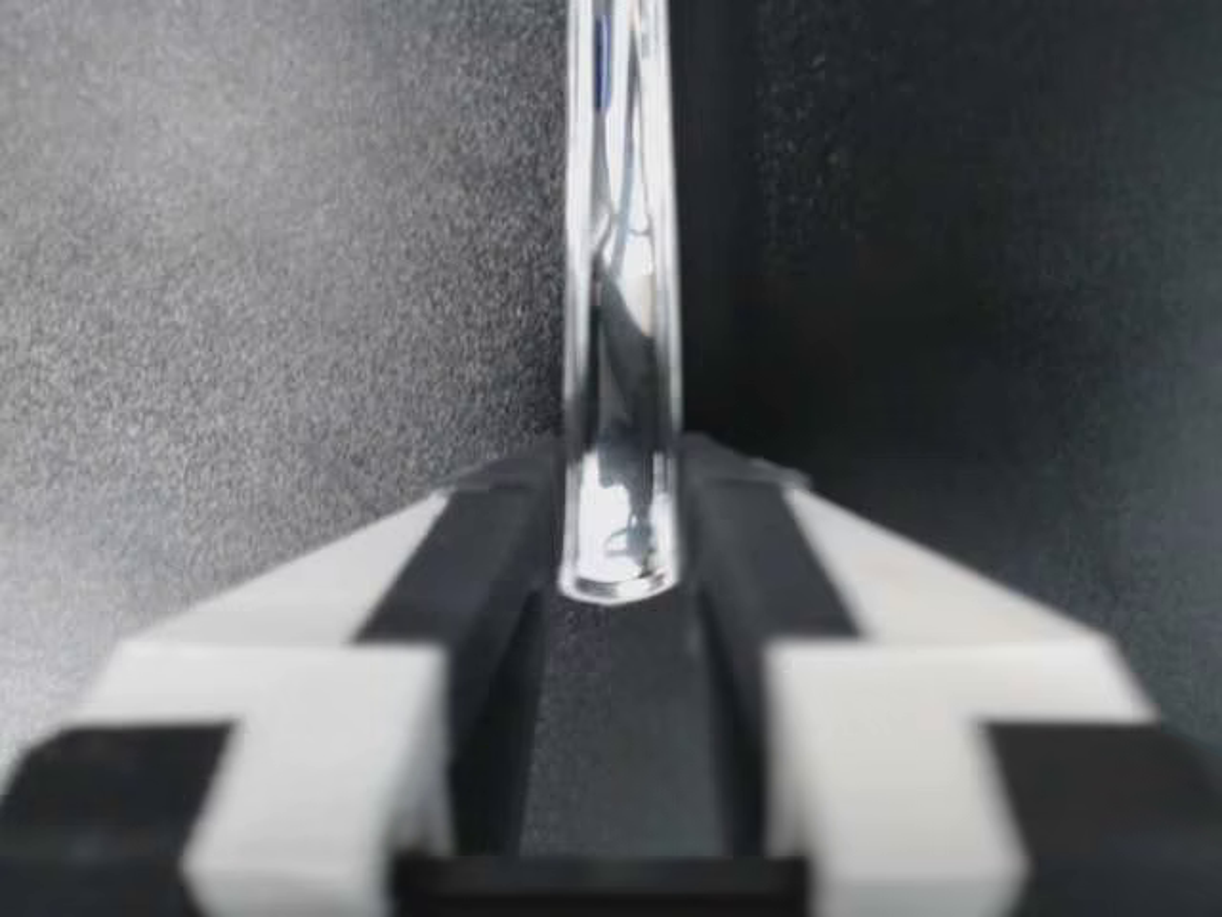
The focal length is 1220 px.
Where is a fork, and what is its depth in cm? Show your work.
Pixel: (619, 342)
Endpoints: (566, 302), (678, 302)
Apparent span = 678 - 566 = 112 px
Physical span ≈ 1.4 cm
Distance from the camera = focal length · physical span / apparent span = 1220 · 1.4 / 112 = 15.2 cm
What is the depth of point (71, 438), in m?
0.177
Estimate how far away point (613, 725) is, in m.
0.178
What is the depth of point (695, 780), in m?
0.178
